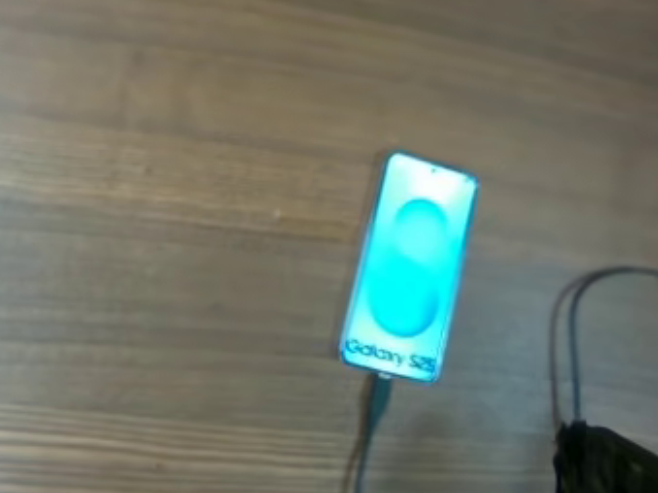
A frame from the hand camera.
Measure the sideways offset of the phone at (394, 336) from the jaws. (Unit: meters)
=> 0.078 m to the right
Does the TCP fall short of the phone after 0.1 m along its heading? Write 1 for yes and 0 for no.
=> 1
